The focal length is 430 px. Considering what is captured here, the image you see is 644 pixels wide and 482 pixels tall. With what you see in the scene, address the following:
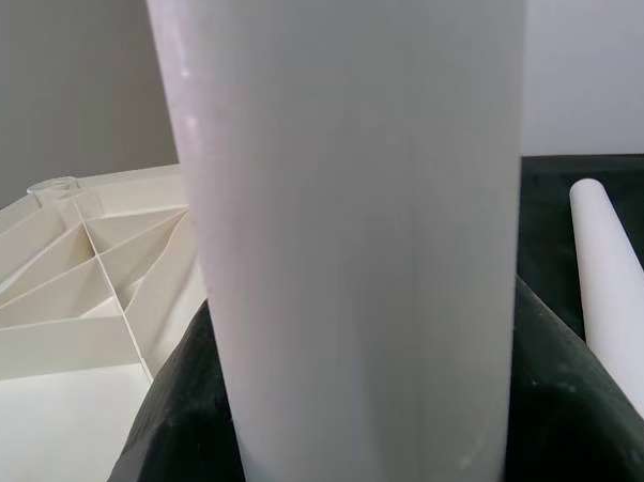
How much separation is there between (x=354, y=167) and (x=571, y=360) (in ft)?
0.136

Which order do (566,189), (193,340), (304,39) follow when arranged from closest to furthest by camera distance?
(304,39) < (193,340) < (566,189)

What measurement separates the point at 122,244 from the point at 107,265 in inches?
0.90

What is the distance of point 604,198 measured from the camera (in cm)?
36.1

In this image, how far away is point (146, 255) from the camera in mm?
326

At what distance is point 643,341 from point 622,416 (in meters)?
0.190

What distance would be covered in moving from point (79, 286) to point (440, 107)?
0.303 metres

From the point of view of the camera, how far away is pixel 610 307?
0.779ft

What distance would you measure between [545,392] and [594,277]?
0.246 meters

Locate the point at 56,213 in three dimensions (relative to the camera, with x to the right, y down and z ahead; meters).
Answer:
(-0.237, -0.025, 0.383)

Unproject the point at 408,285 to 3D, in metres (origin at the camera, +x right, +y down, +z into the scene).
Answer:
(0.011, 0.006, 0.057)

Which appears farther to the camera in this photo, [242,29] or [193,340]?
[193,340]

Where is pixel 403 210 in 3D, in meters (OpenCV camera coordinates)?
(0.010, -0.004, 0.054)

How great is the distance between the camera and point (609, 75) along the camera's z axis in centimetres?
43.4

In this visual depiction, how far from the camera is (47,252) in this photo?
313 mm

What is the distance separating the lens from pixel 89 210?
1.289 feet

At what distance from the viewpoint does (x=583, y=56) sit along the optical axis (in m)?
0.436

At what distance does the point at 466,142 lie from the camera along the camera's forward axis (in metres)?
0.053

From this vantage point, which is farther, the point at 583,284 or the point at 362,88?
the point at 583,284

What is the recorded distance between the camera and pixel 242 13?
46 mm

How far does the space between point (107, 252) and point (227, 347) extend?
0.294 m

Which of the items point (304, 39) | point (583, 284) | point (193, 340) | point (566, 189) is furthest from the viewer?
point (566, 189)

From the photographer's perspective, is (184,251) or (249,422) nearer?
(249,422)
